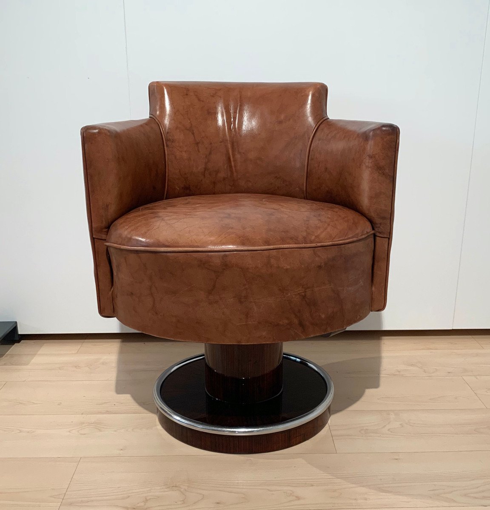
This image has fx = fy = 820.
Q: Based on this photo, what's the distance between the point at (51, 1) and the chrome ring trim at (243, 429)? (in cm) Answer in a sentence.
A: The 3D distance between the point at (51, 1) and the chrome ring trim at (243, 429) comes to 119.2 centimeters.
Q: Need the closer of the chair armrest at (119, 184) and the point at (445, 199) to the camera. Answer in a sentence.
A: Between the chair armrest at (119, 184) and the point at (445, 199), the one closer to the camera is the chair armrest at (119, 184).
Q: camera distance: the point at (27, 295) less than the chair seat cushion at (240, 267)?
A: no
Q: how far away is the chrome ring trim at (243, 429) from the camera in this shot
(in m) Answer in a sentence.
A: Looking through the camera, the chrome ring trim at (243, 429) is about 1.735 meters away.
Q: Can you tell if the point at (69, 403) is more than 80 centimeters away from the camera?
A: yes
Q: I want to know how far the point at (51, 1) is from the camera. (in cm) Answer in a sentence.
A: The camera is separated from the point at (51, 1) by 210.8 centimeters.
